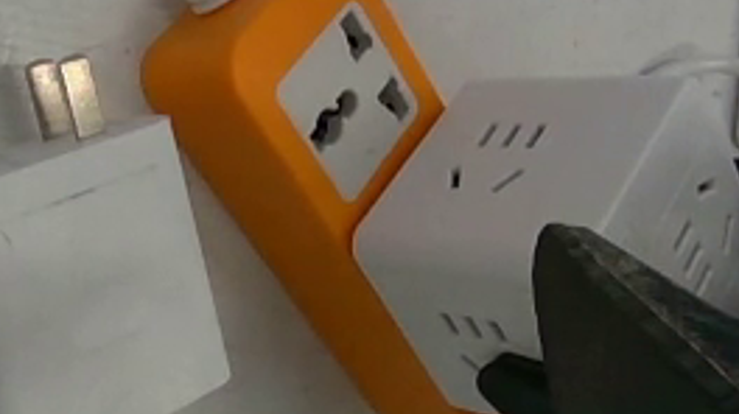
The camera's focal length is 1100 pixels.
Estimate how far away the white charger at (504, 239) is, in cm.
23.6
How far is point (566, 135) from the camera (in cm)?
23.2
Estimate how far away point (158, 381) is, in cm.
21.0
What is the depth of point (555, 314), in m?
0.14
